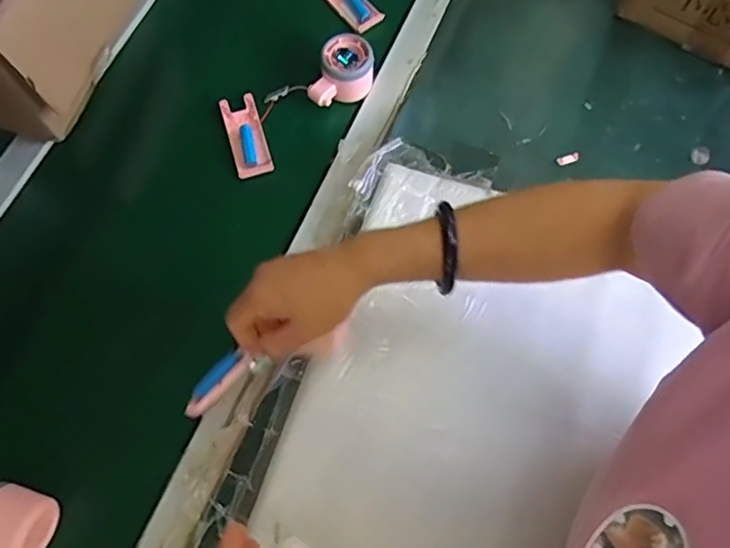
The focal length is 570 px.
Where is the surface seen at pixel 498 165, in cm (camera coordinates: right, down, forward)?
(15.3, -12.4, 65.3)

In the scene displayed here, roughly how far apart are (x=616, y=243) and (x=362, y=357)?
0.832ft

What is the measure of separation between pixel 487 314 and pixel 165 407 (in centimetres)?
42.7

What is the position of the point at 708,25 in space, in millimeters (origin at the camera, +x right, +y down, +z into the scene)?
(394, -284, 657)

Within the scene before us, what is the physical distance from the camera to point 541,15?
0.706 m

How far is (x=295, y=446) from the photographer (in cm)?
54.2

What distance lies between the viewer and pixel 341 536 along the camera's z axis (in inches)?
20.63

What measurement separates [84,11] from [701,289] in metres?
0.628

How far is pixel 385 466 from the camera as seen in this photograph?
1.783ft

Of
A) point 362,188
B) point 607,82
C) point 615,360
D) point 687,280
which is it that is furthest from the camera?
point 607,82

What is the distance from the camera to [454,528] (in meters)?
0.526

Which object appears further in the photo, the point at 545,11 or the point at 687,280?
the point at 545,11

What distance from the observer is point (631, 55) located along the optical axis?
2.274 feet

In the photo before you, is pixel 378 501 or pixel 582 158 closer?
pixel 378 501

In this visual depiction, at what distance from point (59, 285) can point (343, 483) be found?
43.9cm

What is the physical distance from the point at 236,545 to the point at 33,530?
227mm

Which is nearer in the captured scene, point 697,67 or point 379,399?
point 379,399

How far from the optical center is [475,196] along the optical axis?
614 millimetres

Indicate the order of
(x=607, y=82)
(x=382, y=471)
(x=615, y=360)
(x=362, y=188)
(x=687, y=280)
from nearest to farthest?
(x=687, y=280) → (x=615, y=360) → (x=382, y=471) → (x=362, y=188) → (x=607, y=82)

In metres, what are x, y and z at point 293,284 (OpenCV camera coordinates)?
(-0.052, 0.007, 0.414)

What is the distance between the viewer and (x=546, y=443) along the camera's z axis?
20.54 inches

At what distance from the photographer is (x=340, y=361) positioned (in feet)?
1.818

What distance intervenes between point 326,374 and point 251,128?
0.972ft
